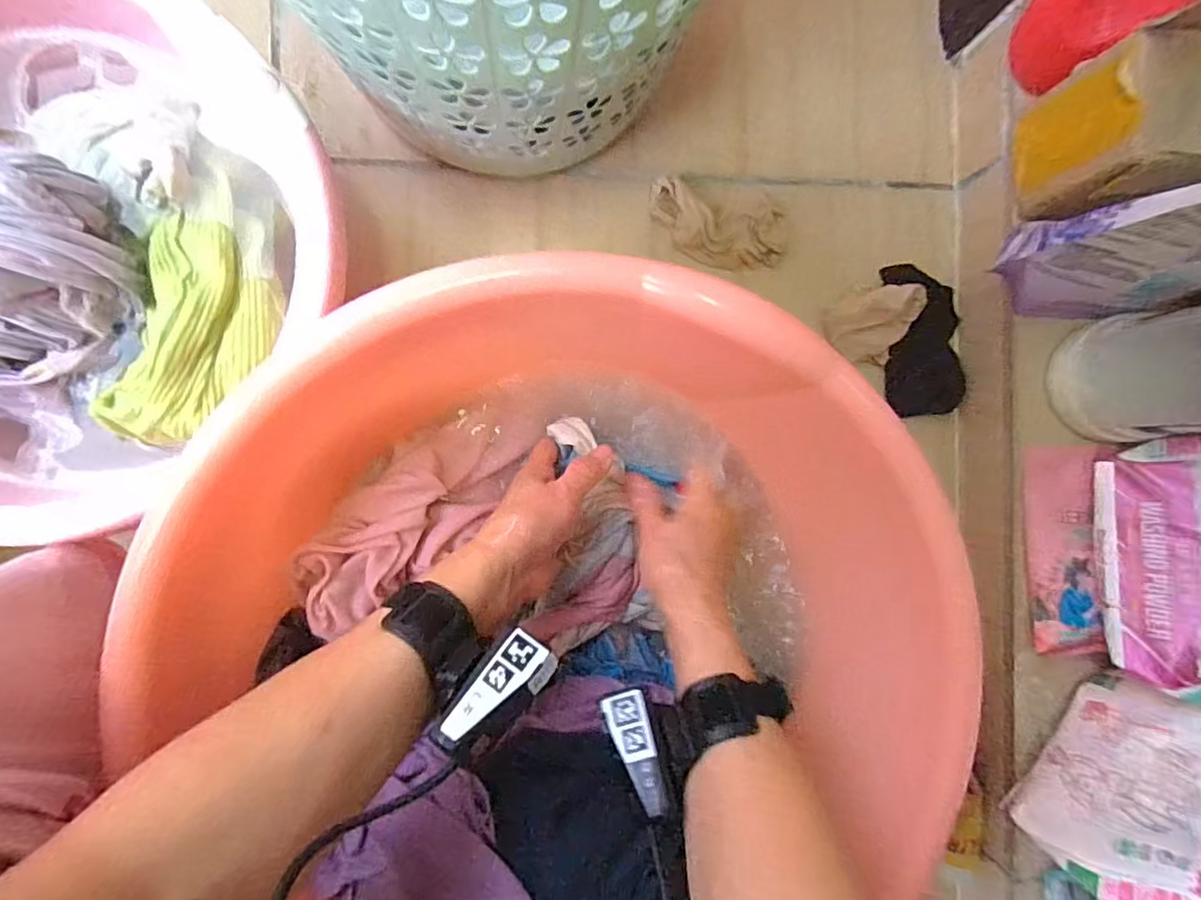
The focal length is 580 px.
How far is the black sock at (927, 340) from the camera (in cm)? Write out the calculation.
Edges: (910, 263), (916, 417)
Actual span ≈ 14.0 cm
Span in the image = √((916 − 910)² + (417 − 263)²) = 154 px
Depth = focal length × actual span / span in the image = 580 × 14.0 / 154 = 52.7 cm
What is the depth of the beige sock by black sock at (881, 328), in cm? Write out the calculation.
Edges: (823, 316), (918, 316)
Actual span ≈ 8.5 cm
Span in the image = 918 − 823 = 95 px
Depth = focal length × actual span / span in the image = 580 × 8.5 / 95 = 51.9 cm
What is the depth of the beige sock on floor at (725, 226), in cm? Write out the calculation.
Edges: (649, 209), (783, 247)
Actual span ≈ 12.3 cm
Span in the image = √((783 − 649)² + (247 − 209)²) = 139 px
Depth = focal length × actual span / span in the image = 580 × 12.3 / 139 = 51.3 cm
